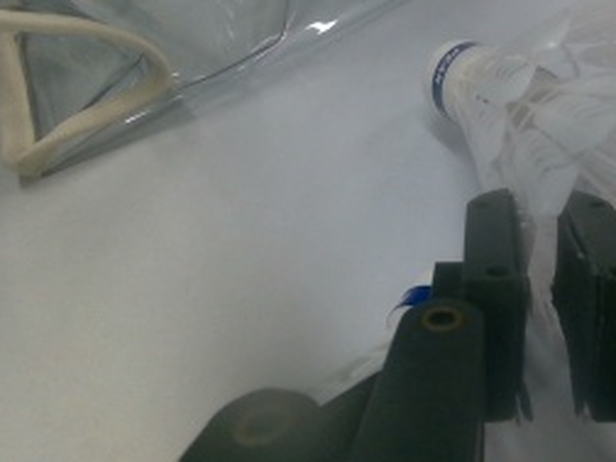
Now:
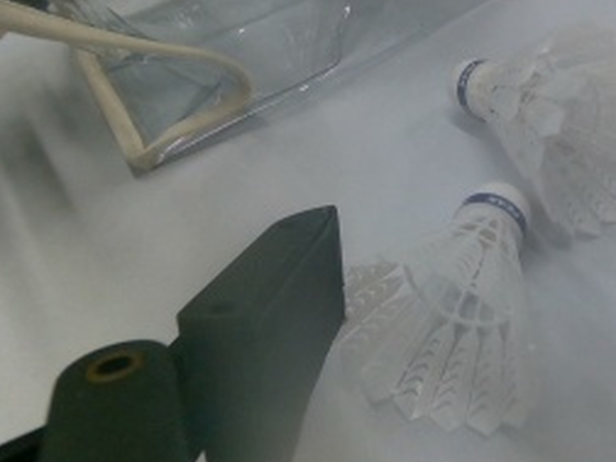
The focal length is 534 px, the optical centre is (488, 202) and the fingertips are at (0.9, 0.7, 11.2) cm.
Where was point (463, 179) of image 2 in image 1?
[434, 222]
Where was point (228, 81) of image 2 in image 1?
[144, 59]
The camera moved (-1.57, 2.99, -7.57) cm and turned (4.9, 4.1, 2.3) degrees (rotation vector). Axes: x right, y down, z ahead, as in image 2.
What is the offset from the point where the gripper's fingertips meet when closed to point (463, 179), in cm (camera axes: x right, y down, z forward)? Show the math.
Same point in image 1: (434, 222)
Lens distortion: small
With the camera's turn undone = (434, 222) rotated by (-4.9, -4.1, -2.3) degrees = (396, 271)
Disparity in y = 271 - 179 = 92 px
Pixels from centre = 271 - 202 = 69 px
Depth = (focal length · move down - pixels from centre · move ahead) / disparity = (534 · 2.99 - 69 · (-7.57)) / 92 = (1596.66 - (-522.33)) / 92 = 2118.99 / 92 = 23.0 cm
Right of the camera = (x - centre x) · depth / focal length = (463 - 488) · 23.0 / 534 = -1.1 cm
Down from the camera = (y - centre y) · depth / focal length = (179 - 202) · 23.0 / 534 = -1.0 cm
Offset = (right, down, depth) - fingertips = (-1.1, -1.0, 23.0) - (0.9, 0.7, 11.2) = (-2.0, -1.7, 11.8) cm
Between the fingers? no
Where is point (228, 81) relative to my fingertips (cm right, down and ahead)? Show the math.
Same point in image 1: (144, 59)
Lens distortion: small
With the camera's turn undone = (144, 59) rotated by (-4.9, -4.1, -2.3) degrees = (89, 116)
Disparity in x = 89 - 228 = -139 px
Pixels from centre = 89 - 488 = -399 px
Depth = (focal length · move right - pixels from centre · move ahead) / disparity = (534 · (-1.57) - (-399) · (-7.57)) / (-139) = (-838.38 - 3020.43) / (-139) = -3858.81 / (-139) = 27.8 cm
Right of the camera = (x - centre x) · depth / focal length = (228 - 488) · 27.8 / 534 = -13.5 cm
Down from the camera = (y - centre y) · depth / focal length = (81 - 202) · 27.8 / 534 = -6.3 cm
Offset = (right, down, depth) - fingertips = (-13.5, -6.3, 27.8) - (0.9, 0.7, 11.2) = (-14.4, -7.0, 16.6) cm
Between the fingers? no
